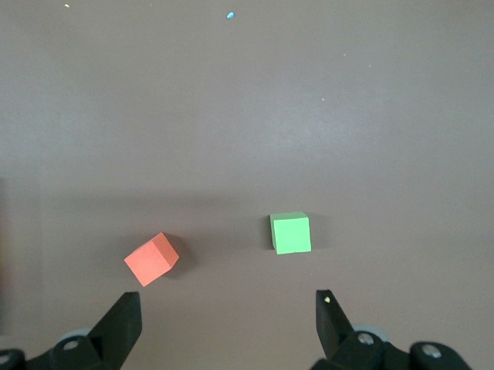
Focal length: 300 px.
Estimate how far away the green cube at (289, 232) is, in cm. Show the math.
Real span ≈ 6.4 cm
Edge pixels: (271, 234), (309, 231)
Span in the image = √((309 − 271)² + (234 − 231)²) = 38 px
Depth = focal length × real span / span in the image = 300 × 6.4 / 38 = 50.5 cm
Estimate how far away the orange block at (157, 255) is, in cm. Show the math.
Real span ≈ 7.8 cm
Edge pixels: (133, 273), (171, 246)
Span in the image = √((171 − 133)² + (273 − 246)²) = 47 px
Depth = focal length × real span / span in the image = 300 × 7.8 / 47 = 49.8 cm
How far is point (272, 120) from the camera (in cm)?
54.3
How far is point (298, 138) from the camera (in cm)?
54.7
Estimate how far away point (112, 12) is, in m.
0.524
